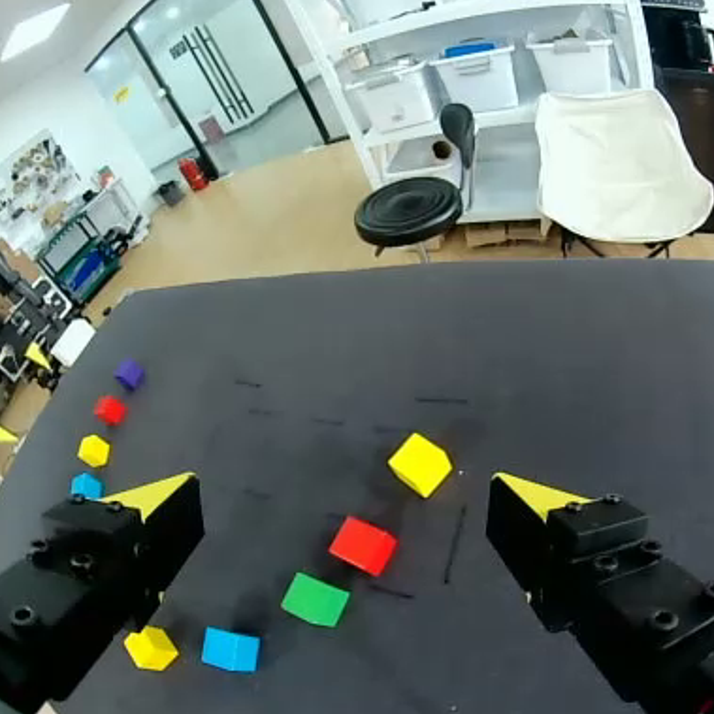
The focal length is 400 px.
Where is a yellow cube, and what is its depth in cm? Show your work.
Position in the image: (421, 460)
Endpoints: (404, 483), (438, 445)
Size in pixels = √((438 − 404)² + (483 − 445)²) = 51 px
Actual size ≈ 3.5 cm
Distance = focal length × actual size / size in pixels = 400 × 3.5 / 51 = 27.5 cm
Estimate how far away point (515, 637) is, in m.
0.180
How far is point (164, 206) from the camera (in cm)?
456.7
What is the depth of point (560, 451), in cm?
25.5
